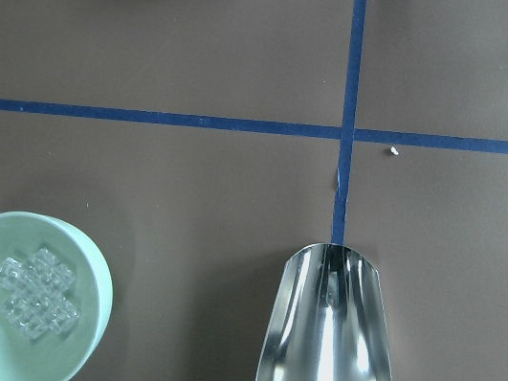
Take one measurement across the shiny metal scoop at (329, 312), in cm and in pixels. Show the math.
Physical size ≈ 8.4 cm
Edge pixels: (272, 312), (383, 312)
Size in pixels = 383 - 272 = 111 px
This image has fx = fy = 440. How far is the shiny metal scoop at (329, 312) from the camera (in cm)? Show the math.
Distance = focal length * physical size / size in pixels = 440 * 8.4 / 111 = 33.3 cm
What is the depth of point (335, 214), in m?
0.355
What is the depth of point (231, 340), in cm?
35.8
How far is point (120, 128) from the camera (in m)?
0.379
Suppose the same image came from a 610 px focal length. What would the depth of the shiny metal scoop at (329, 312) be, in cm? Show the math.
Distance = focal length * physical size / size in pixels = 610 * 8.4 / 111 = 46.2 cm
